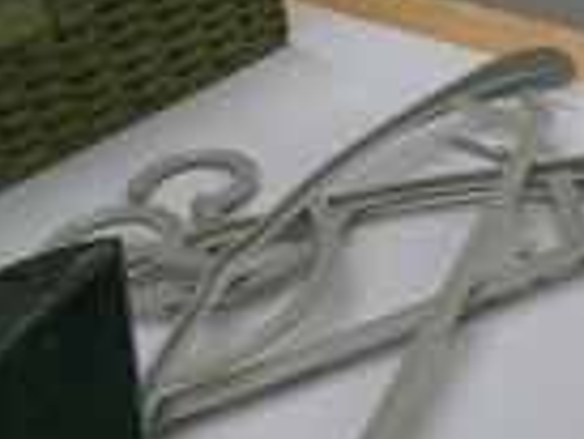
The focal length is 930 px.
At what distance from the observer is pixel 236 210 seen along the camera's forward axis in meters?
0.460

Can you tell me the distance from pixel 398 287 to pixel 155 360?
10.0 cm

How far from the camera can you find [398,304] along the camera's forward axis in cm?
38.1

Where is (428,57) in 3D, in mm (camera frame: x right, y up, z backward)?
(85, 99, -564)

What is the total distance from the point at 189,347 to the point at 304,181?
95 millimetres

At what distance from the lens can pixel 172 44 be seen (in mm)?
549

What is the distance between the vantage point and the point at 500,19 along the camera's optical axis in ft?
2.063

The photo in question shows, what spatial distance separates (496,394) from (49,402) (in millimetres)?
269

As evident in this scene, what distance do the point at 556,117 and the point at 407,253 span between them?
13.6cm

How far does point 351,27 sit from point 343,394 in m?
0.331

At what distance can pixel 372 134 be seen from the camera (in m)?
0.455

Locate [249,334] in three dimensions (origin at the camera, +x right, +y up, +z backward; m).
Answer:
(-0.015, -0.046, -0.385)

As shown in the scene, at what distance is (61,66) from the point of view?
50.9 centimetres

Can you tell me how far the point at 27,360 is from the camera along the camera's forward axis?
0.261 ft

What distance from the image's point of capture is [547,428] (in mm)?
313

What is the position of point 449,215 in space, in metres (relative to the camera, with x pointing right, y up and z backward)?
(0.074, 0.002, -0.425)

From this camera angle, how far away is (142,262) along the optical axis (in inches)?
16.64
